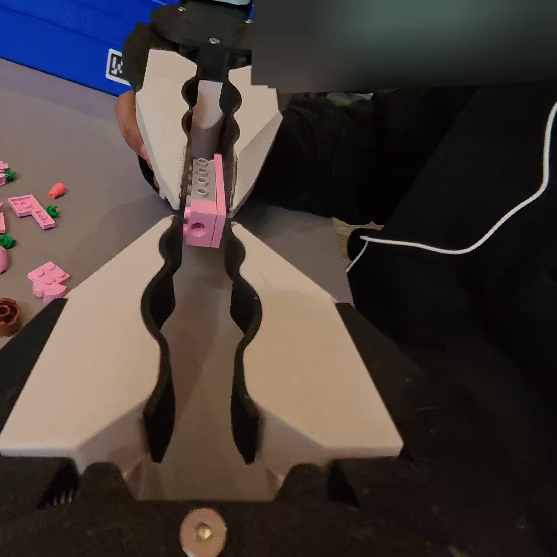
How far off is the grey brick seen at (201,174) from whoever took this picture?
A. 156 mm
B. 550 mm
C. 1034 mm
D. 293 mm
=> A. 156 mm
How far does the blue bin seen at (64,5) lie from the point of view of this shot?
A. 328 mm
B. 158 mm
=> A. 328 mm
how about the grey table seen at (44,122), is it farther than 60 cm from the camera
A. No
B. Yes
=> A. No
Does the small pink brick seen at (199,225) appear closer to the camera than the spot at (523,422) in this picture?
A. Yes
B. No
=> A. Yes
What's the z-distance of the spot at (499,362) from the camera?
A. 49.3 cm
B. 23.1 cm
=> B. 23.1 cm
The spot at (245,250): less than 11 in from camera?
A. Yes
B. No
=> A. Yes
